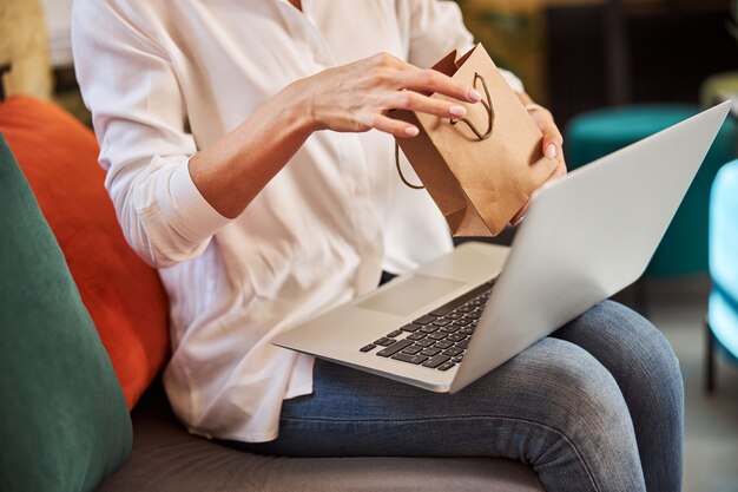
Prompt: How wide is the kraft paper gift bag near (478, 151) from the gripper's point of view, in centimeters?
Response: approximately 14.8 cm

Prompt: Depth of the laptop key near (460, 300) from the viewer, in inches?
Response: approximately 69.3 in

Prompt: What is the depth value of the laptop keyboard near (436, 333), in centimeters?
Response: approximately 165.7 cm

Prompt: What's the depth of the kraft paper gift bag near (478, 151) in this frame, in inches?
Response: approximately 61.8 in

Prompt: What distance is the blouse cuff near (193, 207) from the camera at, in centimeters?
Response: approximately 160.7 cm

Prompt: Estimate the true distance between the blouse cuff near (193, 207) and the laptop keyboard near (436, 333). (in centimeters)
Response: approximately 29.1 cm

